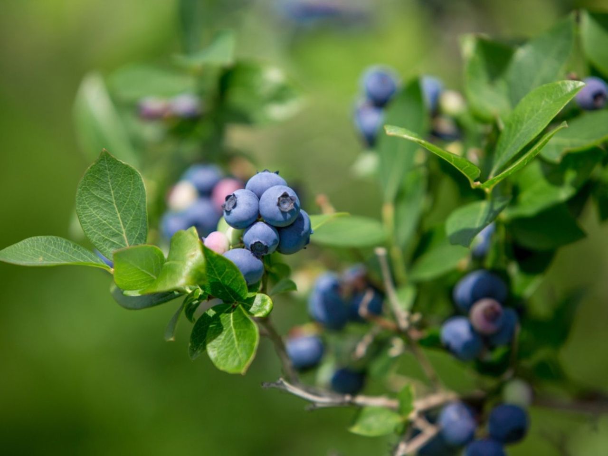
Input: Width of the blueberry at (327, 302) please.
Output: 1.2 cm
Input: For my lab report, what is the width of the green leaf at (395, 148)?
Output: 1.5 cm
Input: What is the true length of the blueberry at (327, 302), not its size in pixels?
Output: 1.9 cm
